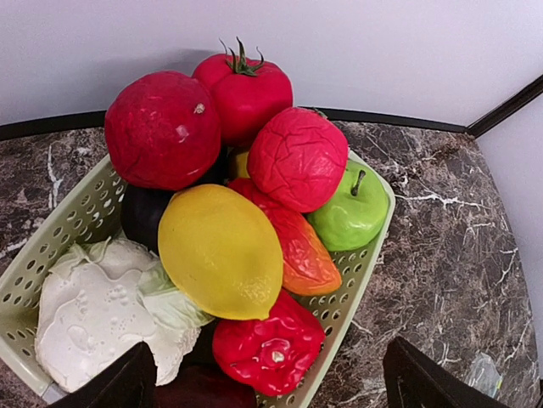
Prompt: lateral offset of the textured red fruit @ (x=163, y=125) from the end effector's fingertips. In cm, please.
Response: My estimate is 5.4 cm left.

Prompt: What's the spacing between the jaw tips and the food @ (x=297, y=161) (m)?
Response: About 0.113 m straight-line.

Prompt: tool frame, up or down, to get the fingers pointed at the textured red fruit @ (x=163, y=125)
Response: You'd move up.

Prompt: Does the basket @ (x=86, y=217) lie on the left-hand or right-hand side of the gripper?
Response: Left.

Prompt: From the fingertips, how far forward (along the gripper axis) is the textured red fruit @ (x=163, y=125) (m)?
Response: Around 0.079 m to go.

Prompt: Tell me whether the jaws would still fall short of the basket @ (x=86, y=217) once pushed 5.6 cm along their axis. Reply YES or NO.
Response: YES.

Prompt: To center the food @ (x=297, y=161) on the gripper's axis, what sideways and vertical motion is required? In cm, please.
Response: Shift 1.7 cm right and 4.1 cm up.

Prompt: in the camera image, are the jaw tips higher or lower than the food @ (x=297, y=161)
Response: In the camera image, the jaw tips appear lower than the food @ (x=297, y=161).

